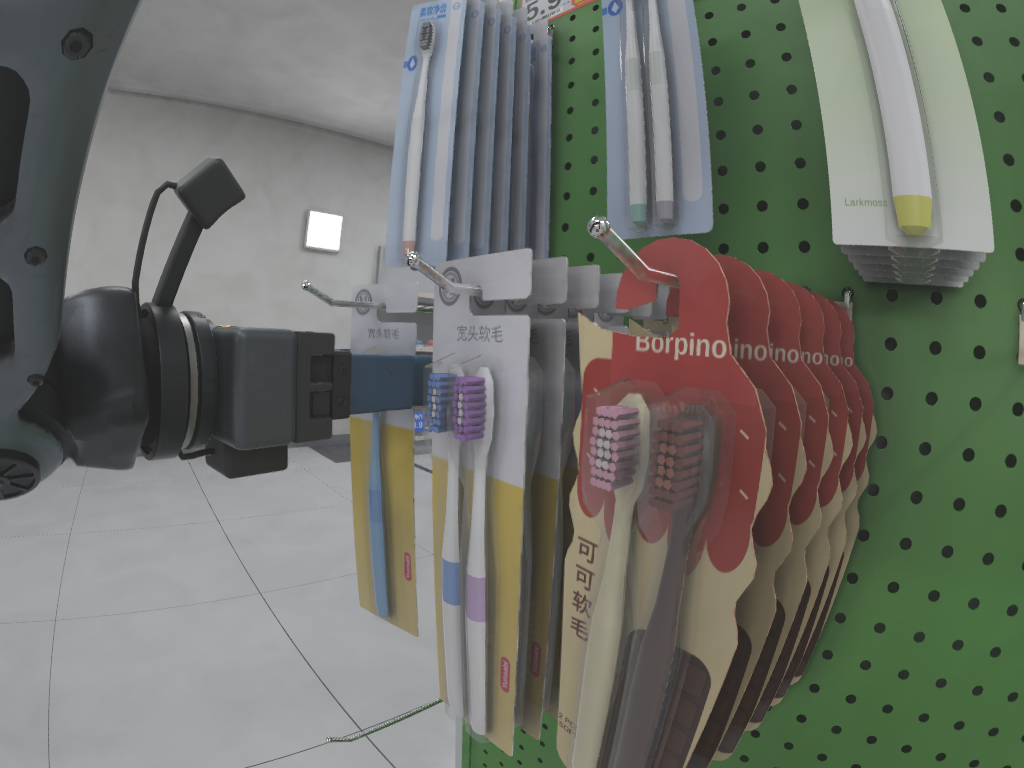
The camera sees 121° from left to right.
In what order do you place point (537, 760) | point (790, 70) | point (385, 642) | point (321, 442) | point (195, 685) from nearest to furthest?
point (790, 70)
point (537, 760)
point (195, 685)
point (385, 642)
point (321, 442)

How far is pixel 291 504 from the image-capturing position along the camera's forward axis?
2.471 metres

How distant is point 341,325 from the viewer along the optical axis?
13.181 ft

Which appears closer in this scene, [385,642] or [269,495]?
[385,642]

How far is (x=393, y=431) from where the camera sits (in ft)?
0.951

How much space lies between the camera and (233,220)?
10.584 ft

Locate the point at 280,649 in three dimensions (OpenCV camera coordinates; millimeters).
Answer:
(-703, 806, 1199)

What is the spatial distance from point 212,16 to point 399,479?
3142 mm

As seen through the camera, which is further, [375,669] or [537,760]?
[375,669]

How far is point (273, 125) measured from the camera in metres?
3.302

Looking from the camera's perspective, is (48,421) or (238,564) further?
(238,564)

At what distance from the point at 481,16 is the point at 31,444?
38.2cm

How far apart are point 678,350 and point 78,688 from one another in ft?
5.164

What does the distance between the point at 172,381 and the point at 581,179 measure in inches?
11.67

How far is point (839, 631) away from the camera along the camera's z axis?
0.201m

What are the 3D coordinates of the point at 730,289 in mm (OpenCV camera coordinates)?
(69, -30, 140)

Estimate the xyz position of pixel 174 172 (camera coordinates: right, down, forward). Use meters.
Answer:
(-2.574, -1.613, 2.814)

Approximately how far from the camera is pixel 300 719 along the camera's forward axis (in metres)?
0.924

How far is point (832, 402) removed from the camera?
0.162 metres

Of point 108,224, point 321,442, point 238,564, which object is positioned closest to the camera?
point 238,564

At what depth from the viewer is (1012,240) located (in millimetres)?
136

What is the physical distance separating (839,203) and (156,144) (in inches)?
164.43

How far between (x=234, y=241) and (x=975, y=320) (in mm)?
4077
